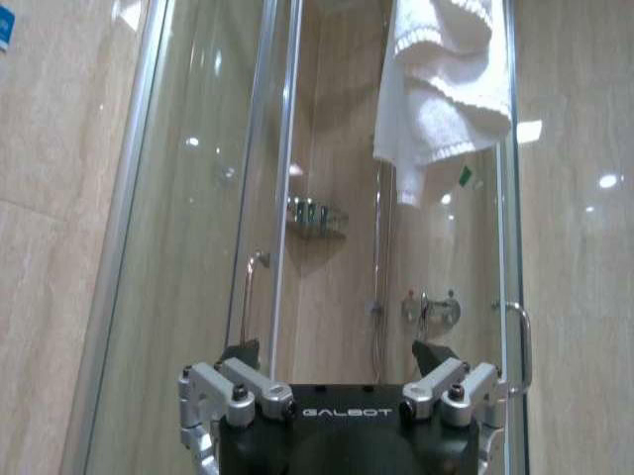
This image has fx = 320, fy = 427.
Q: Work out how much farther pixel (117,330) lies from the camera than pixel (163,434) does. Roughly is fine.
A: about 12 cm
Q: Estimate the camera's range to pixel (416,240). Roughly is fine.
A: about 127 cm
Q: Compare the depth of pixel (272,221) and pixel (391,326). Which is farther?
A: pixel (391,326)
